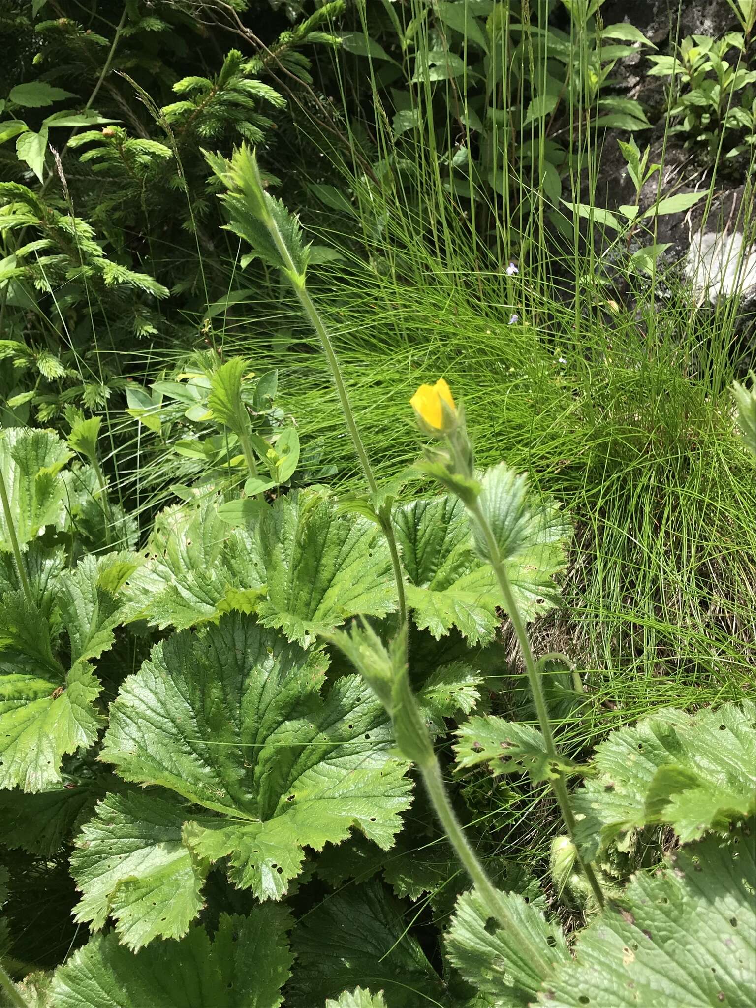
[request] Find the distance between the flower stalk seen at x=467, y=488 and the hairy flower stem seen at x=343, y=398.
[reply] 10.7 cm
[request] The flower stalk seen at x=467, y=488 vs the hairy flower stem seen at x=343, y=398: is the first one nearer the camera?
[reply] Yes
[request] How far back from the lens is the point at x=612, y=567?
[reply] 55.3 cm
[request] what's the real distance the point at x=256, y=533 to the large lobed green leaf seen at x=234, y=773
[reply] 10.6 cm
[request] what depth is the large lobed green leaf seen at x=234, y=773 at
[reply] 47.6 cm
